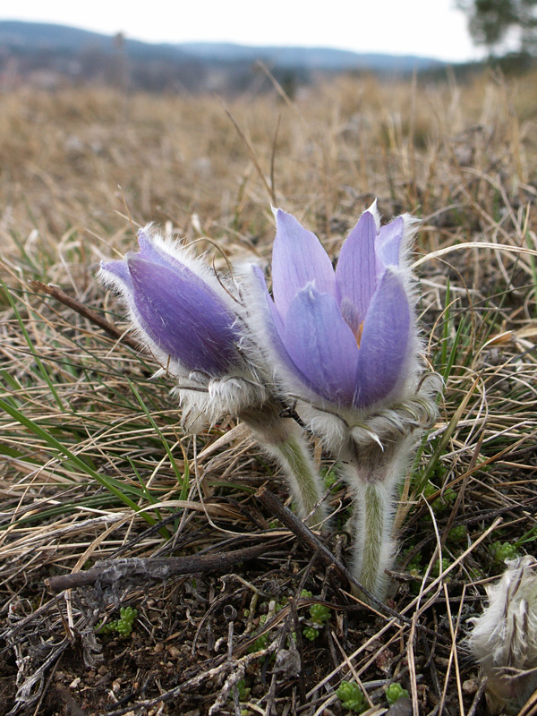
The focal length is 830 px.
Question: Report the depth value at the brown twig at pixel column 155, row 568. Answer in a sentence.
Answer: The camera sees the brown twig at pixel column 155, row 568 at a depth of 8.9 inches.

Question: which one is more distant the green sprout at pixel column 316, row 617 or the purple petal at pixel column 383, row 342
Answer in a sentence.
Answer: From the camera's viewpoint, the farther of the green sprout at pixel column 316, row 617 and the purple petal at pixel column 383, row 342 is the green sprout.

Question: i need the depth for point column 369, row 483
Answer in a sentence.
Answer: The z-distance from the camera to point column 369, row 483 is 8.7 inches.

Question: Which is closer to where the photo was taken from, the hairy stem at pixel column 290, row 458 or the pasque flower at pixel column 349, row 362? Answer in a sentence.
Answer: From the camera's viewpoint, the closer of the hairy stem at pixel column 290, row 458 and the pasque flower at pixel column 349, row 362 is the pasque flower.

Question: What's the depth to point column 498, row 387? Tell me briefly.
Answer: The depth of point column 498, row 387 is 12.5 inches.

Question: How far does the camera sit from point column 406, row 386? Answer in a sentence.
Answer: Point column 406, row 386 has a depth from the camera of 8.2 inches.

